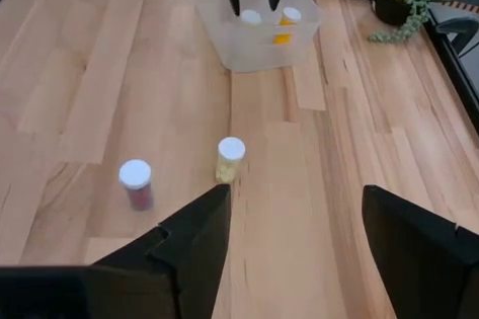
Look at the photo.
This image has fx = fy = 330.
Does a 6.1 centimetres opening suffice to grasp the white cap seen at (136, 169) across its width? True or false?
True.

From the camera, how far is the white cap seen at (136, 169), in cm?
Roughly 28.8 centimetres.

